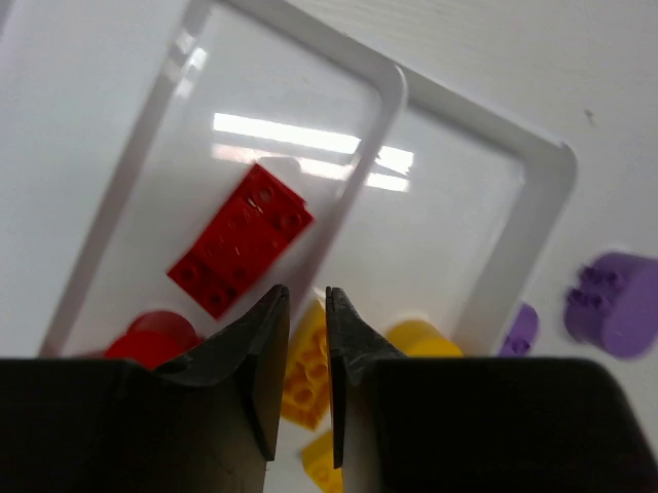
Prompt: To shift the view from the red lego at (x=263, y=215) toward the plain purple lego at (x=611, y=313), should the camera pan left or right?
Response: right

Prompt: If this image were projected onto a thin translucent screen, which side of the red lego at (x=263, y=215) would the plain purple lego at (x=611, y=313) seem to be on, left or right, to someone standing beside the projector?
Response: right

